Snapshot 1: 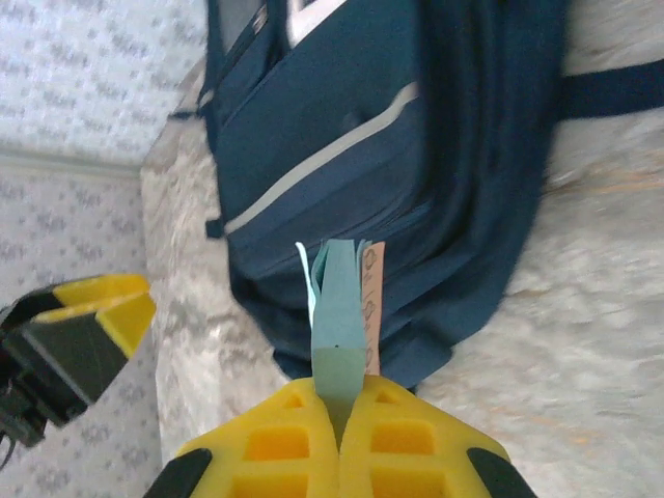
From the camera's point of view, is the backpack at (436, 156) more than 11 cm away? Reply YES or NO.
YES
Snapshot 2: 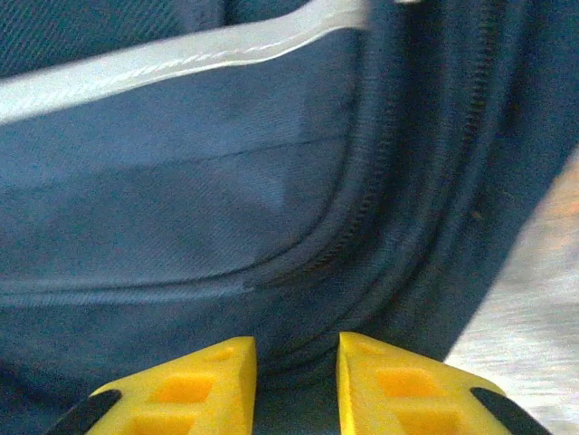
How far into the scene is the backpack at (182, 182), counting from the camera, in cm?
8
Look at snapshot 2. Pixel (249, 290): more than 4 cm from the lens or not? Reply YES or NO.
YES
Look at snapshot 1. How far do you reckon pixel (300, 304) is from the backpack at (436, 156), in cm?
17
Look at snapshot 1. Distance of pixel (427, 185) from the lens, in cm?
22
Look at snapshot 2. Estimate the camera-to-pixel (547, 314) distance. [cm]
10
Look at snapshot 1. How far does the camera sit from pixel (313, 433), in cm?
7
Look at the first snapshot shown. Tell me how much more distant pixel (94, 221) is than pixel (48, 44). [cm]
29
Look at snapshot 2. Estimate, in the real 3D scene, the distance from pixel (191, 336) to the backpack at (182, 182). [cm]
4
